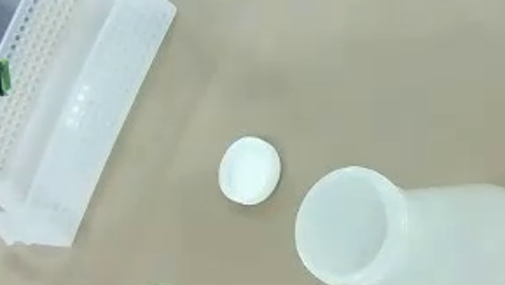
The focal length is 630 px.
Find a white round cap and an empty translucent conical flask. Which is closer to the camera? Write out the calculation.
White round cap: pixel (250, 168), depth ≈ 48.5 cm
Empty translucent conical flask: pixel (432, 250), depth ≈ 24.3 cm
Compare the depths: 24.3 < 48.5
Answer: empty translucent conical flask
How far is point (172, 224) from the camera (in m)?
0.523
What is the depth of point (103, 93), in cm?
56.6
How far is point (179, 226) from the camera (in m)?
0.518
